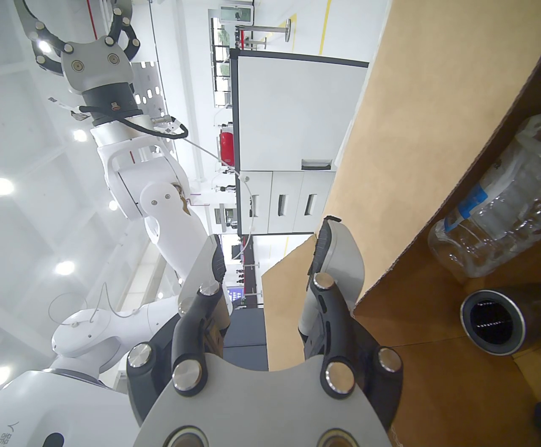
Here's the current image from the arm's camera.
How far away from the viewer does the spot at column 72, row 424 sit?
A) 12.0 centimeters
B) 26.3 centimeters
B
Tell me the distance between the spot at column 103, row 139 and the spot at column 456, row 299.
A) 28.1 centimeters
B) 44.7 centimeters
B
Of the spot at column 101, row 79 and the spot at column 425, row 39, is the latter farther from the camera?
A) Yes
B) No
B
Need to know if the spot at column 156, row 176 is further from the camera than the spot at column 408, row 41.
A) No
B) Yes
B
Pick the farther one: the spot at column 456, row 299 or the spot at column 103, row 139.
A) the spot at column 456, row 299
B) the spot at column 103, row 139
B
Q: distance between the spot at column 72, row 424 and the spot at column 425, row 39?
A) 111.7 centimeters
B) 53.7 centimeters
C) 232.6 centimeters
B
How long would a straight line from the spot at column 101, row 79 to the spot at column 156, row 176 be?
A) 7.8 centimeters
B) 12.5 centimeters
B
